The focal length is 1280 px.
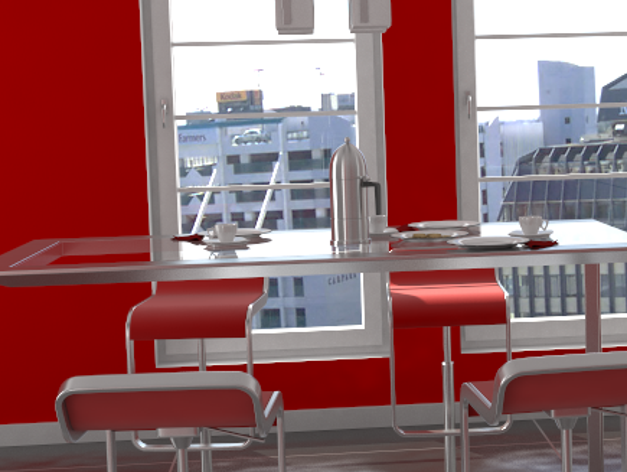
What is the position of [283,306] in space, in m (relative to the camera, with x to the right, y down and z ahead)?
(-0.13, 0.31, 5.61)

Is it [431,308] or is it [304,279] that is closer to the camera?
[431,308]

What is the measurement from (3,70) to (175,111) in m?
0.71

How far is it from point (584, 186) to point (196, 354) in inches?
72.7

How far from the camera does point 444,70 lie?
5.38m

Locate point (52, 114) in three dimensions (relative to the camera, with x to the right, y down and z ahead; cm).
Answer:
(-107, -50, 540)

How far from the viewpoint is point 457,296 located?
421 cm

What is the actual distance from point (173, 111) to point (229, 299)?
1.43 m

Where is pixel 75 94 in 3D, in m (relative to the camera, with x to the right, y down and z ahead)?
(-0.98, -0.59, 5.39)

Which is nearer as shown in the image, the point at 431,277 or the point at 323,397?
the point at 431,277

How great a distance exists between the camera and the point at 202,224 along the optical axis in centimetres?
557

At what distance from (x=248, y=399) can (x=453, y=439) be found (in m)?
1.96

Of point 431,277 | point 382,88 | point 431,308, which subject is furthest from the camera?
point 382,88

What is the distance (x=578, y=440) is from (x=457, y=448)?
0.50m

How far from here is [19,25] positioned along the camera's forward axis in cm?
536

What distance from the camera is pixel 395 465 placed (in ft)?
16.1

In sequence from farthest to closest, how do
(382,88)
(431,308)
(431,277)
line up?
1. (382,88)
2. (431,277)
3. (431,308)

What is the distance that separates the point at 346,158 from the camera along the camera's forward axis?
343cm

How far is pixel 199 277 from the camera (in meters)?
3.21

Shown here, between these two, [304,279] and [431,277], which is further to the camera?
[304,279]

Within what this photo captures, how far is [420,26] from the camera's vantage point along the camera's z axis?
17.6 feet

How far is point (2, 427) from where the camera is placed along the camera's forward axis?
18.1 feet

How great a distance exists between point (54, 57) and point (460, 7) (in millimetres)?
1719
